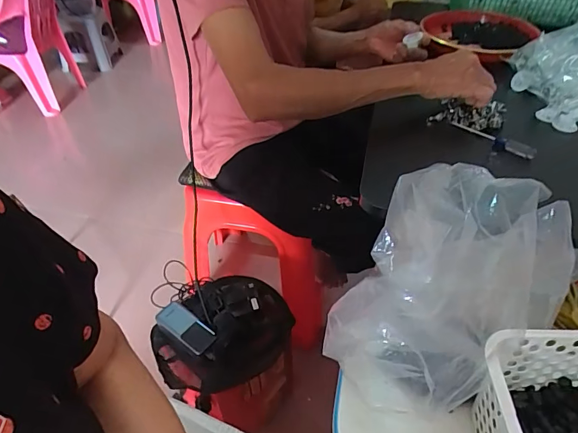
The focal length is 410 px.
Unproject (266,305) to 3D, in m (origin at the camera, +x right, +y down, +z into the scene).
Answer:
(-0.048, 0.186, 0.862)

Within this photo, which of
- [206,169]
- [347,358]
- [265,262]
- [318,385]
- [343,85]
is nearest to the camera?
[347,358]

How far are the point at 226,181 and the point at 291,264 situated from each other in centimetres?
27.8

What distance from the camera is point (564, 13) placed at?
108.6cm

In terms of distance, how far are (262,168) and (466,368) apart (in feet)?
1.820

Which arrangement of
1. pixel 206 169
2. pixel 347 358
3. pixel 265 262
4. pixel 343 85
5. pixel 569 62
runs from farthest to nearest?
pixel 265 262 > pixel 206 169 > pixel 569 62 > pixel 343 85 > pixel 347 358

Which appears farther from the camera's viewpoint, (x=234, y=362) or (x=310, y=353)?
(x=310, y=353)

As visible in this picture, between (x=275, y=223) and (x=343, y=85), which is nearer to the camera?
(x=343, y=85)

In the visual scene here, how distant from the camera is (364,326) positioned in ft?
1.165

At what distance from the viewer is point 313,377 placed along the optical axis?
1.074 meters

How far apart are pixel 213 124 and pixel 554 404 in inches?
27.82

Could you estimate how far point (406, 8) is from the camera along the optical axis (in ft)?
4.298

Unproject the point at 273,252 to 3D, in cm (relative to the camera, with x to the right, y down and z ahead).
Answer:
(-5.4, 12.7, 143.9)

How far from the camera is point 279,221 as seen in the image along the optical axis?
888mm

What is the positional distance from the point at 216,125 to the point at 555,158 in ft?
1.976

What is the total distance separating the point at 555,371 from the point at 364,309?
0.199 m

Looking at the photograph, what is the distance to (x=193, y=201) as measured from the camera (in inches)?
39.10

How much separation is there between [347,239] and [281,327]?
227mm

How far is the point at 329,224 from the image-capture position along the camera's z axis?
0.851 m

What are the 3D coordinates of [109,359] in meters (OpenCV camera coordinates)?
(-0.157, 0.125, 0.358)

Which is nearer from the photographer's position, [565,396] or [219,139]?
[565,396]

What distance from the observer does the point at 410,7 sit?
1332 mm

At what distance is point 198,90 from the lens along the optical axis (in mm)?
812
